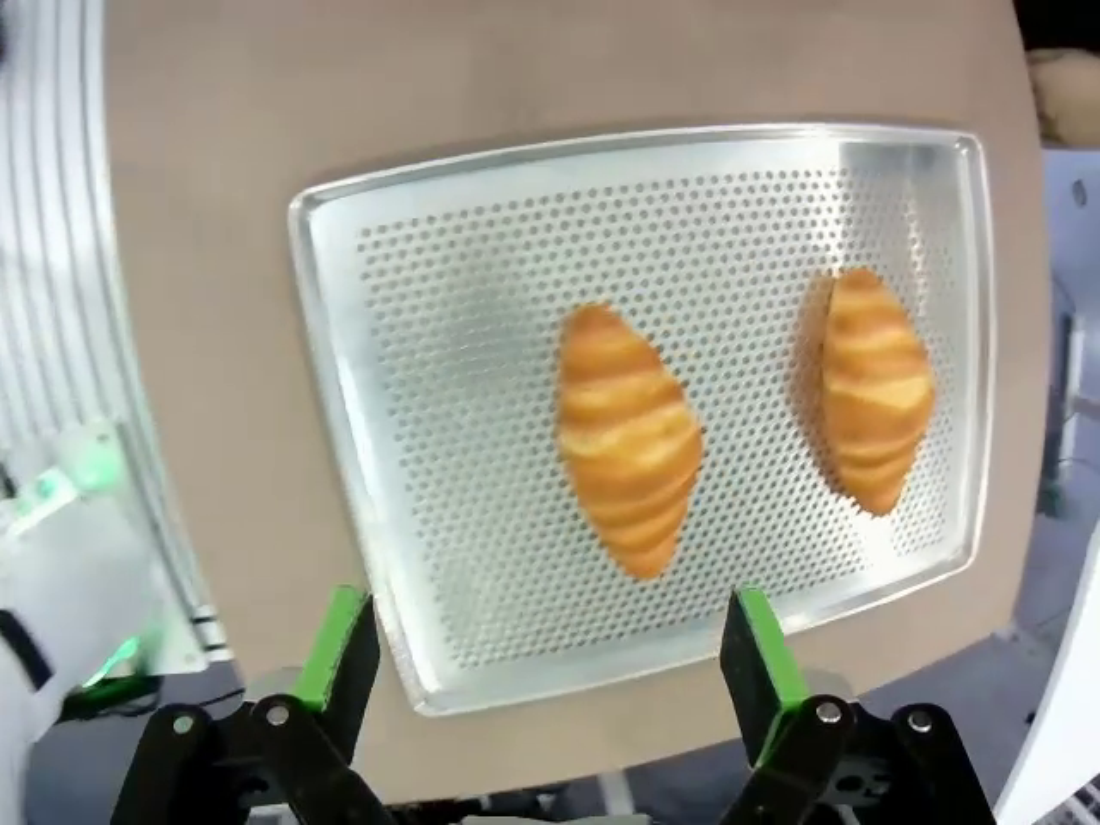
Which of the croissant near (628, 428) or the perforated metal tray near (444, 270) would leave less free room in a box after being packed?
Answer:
The perforated metal tray.
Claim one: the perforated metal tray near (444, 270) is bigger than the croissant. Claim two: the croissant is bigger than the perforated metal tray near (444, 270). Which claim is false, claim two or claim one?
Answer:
Claim two.
